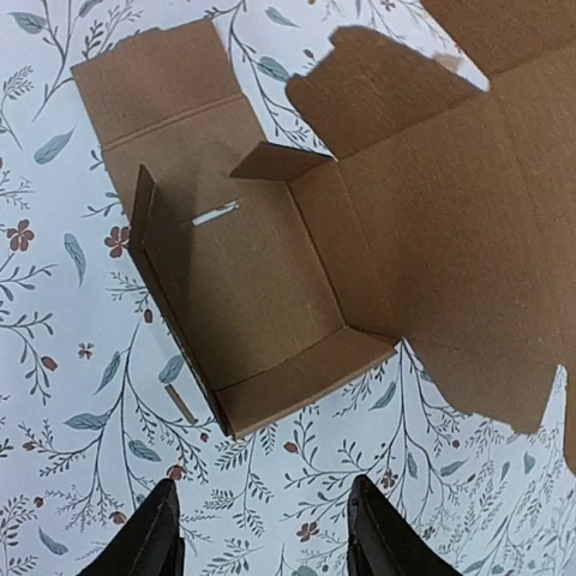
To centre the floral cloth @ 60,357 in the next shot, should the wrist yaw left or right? left
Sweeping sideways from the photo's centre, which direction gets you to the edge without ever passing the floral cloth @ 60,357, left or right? right
